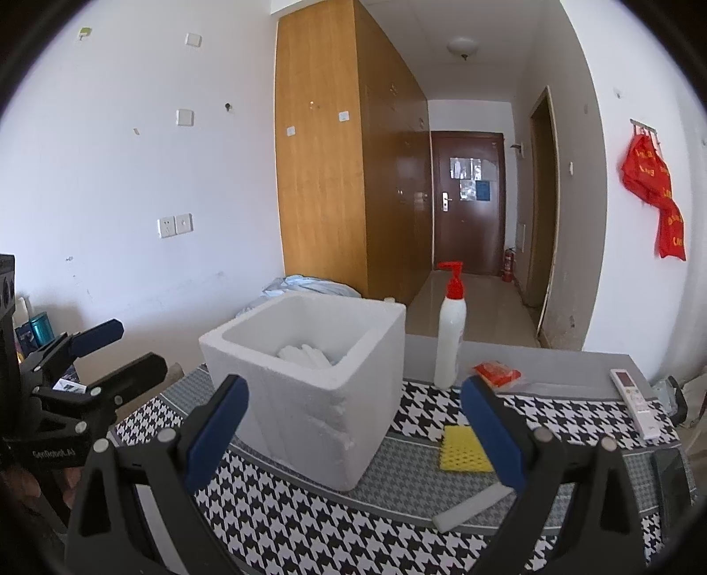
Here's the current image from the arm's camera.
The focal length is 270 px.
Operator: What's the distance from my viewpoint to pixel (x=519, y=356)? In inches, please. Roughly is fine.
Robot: 18 in
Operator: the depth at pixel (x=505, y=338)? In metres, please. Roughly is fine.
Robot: 1.93 m
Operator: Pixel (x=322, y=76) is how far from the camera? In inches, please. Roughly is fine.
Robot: 46 in
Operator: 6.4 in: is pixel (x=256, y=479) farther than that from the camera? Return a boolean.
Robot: true
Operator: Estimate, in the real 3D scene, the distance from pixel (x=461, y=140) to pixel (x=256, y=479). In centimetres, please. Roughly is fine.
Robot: 398 cm
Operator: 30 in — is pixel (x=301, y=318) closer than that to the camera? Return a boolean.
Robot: true
